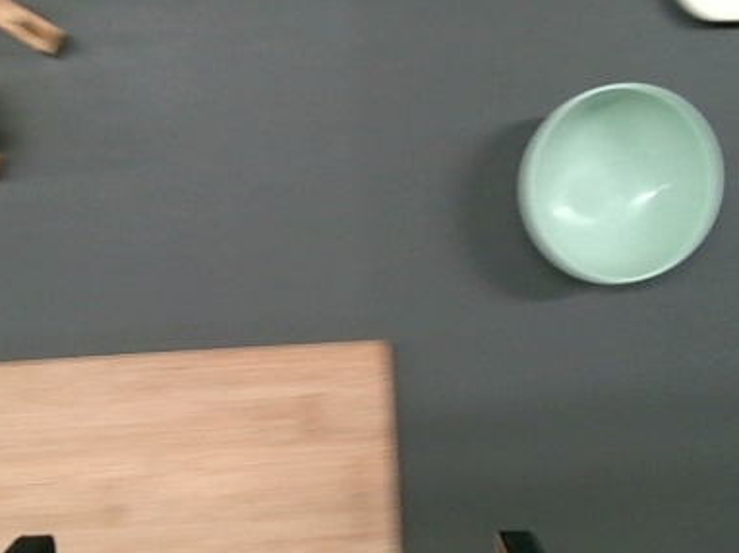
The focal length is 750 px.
What's the depth to point x=583, y=379?
Answer: 58.6 centimetres
distance point x=486, y=124 and point x=366, y=116
Answer: 8.9 centimetres
How far apart, point to point, are point x=583, y=379 and point x=308, y=271?
Answer: 22.8 centimetres
From this vantage point, how far off is point x=486, y=124?
Answer: 56.6 centimetres
Estimate the distance from the camera to point x=118, y=271.
Answer: 55.2 centimetres
Checking: how far is point x=366, y=116 from my camera right now?
Answer: 55.8 centimetres
